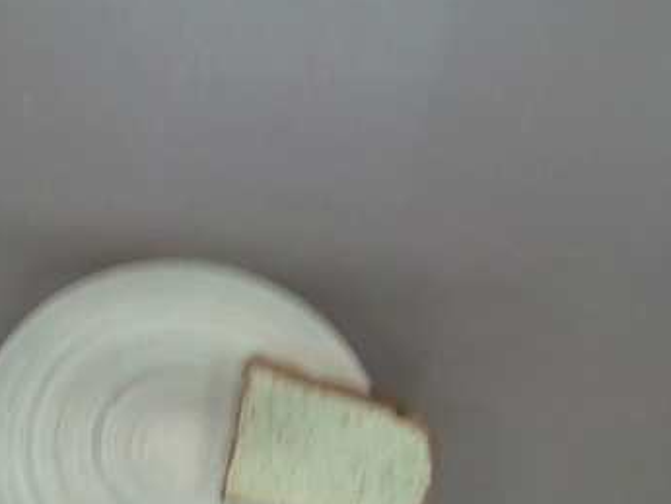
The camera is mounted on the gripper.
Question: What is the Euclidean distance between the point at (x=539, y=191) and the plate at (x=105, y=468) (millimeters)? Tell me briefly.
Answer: Best guess: 377 millimetres.

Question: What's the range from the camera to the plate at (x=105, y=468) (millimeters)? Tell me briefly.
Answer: Close to 549 millimetres.

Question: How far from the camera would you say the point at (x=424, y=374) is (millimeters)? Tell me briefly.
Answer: That's 577 millimetres.

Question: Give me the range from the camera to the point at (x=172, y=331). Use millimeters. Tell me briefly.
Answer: 526 millimetres or so.

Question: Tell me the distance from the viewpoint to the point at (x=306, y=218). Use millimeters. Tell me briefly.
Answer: Its depth is about 542 millimetres.

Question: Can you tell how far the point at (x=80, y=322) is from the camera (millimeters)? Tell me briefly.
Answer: Approximately 511 millimetres.

